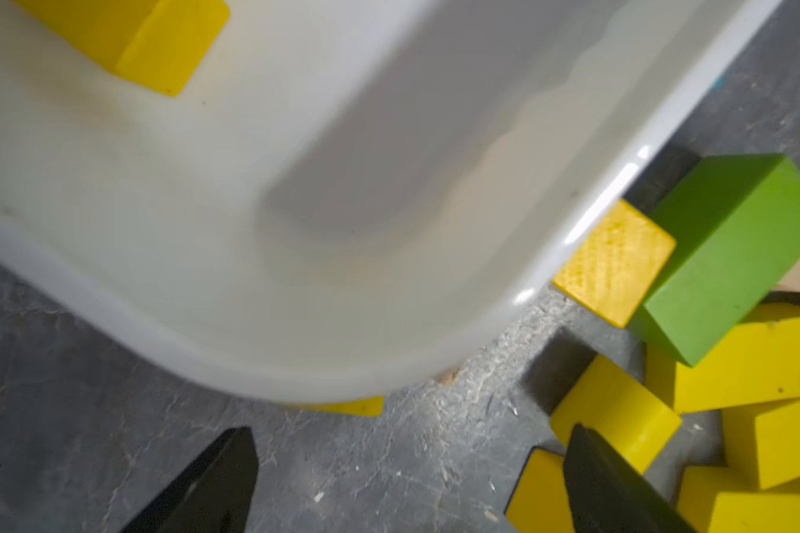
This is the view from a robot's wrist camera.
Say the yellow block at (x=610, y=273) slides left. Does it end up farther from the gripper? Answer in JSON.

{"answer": false}

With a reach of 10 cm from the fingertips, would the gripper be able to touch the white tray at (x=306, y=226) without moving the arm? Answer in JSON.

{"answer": true}

